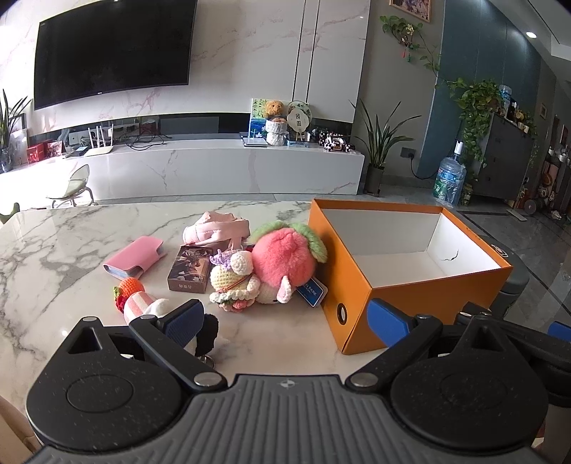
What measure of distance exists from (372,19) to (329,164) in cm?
123.2

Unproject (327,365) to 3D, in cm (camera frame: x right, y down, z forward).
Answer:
(4.8, 15.4, 29.5)

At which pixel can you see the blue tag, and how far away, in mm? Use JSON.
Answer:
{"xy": [311, 292], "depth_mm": 365}

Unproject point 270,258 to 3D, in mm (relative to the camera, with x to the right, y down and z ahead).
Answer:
(-19, 24, 315)

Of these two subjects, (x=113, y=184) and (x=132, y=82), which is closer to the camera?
(x=132, y=82)

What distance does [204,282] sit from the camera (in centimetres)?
37.2

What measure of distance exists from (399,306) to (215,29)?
5.929 feet

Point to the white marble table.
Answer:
(54, 250)

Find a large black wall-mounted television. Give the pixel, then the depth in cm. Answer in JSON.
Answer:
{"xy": [111, 50], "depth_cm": 104.3}

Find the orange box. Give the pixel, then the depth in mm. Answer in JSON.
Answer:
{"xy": [421, 296], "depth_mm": 274}

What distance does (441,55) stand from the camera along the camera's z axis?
160.3cm

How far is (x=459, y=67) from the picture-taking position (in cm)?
167.8

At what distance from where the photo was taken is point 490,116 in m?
1.70

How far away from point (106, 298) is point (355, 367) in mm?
364

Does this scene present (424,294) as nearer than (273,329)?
Yes

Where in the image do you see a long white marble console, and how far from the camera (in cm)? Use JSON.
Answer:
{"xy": [214, 168], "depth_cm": 153.4}

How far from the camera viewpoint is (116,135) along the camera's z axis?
141.0cm

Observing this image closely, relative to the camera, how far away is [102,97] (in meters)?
1.28

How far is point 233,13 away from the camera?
1.22 meters

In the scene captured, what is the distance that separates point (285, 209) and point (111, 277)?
0.41m

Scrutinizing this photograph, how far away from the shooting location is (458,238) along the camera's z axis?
1.432 ft

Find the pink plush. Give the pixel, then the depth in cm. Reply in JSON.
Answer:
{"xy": [286, 257], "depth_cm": 31.3}

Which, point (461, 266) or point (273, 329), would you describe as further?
point (461, 266)
